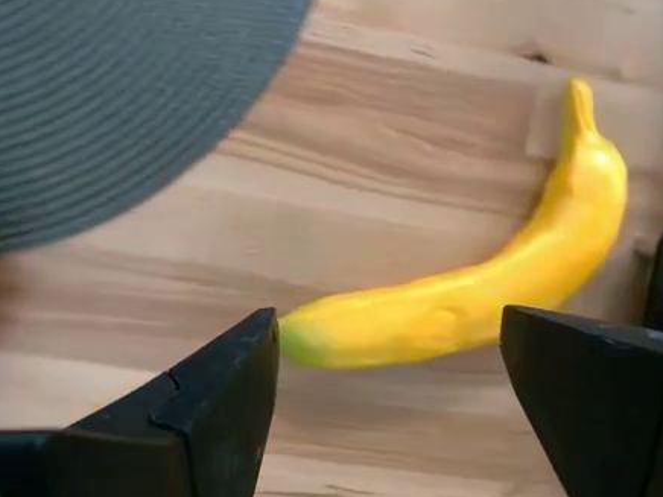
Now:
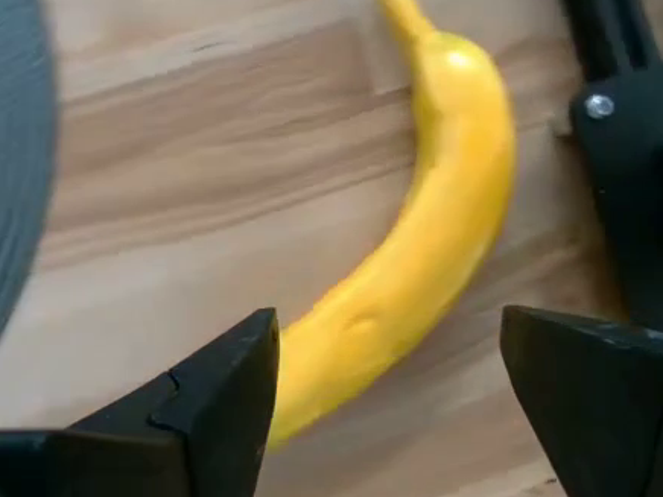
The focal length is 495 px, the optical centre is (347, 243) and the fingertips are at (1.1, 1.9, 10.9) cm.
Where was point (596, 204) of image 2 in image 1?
[645, 313]
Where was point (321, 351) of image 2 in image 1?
[406, 318]
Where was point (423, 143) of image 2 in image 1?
[544, 207]
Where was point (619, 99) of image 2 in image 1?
out of view
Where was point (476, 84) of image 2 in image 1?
[608, 185]
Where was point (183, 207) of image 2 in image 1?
[344, 160]
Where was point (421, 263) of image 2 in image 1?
[509, 293]
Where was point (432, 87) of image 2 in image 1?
[575, 170]
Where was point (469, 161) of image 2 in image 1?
[577, 238]
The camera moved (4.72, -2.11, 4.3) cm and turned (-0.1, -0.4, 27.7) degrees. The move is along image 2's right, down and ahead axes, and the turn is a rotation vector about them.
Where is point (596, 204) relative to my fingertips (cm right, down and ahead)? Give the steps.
Same point in image 1: (645, 313)
Lens distortion: small
Without the rotation = (645, 313) rotated by (0.1, 0.4, -27.7) degrees = (648, 164)
Shift in x = 648 - 596 = 52 px
Pixels from centre = 648 - 347 = 301 px
Depth = (focal length * move right - pixels from centre * move ahead) / shift = (495 * 4.72 - 301 * 4.3) / 52 = (2336.4 - 1294.3) / 52 = 1042.1 / 52 = 20.0 cm
Right of the camera = (x - centre x) * depth / focal length = (596 - 347) * 20.0 / 495 = 10.1 cm
Down from the camera = (y - centre y) * depth / focal length = (204 - 243) * 20.0 / 495 = -1.6 cm
From the fingertips = (right, down, depth) - fingertips = (10.1, -1.6, 20.0) - (1.1, 1.9, 10.9) = (9.0, -3.5, 9.1) cm
If I closed now, would that point be between the fingertips? no
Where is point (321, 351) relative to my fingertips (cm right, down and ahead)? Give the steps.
Same point in image 1: (406, 318)
Lens distortion: small
Without the rotation = (406, 318) rotated by (0.1, 0.4, -27.7) degrees = (437, 280)
Shift in x = 437 - 321 = 116 px
Pixels from centre = 437 - 347 = 90 px
Depth = (focal length * move right - pixels from centre * move ahead) / shift = (495 * 4.72 - 90 * 4.3) / 116 = (2336.4 - 387) / 116 = 1949.4 / 116 = 16.8 cm
Right of the camera = (x - centre x) * depth / focal length = (321 - 347) * 16.8 / 495 = -0.9 cm
Down from the camera = (y - centre y) * depth / focal length = (351 - 243) * 16.8 / 495 = 3.7 cm
From the fingertips = (right, down, depth) - fingertips = (-0.9, 3.7, 16.8) - (1.1, 1.9, 10.9) = (-2.0, 1.8, 5.9) cm
If I closed now, would that point be between the fingertips? no
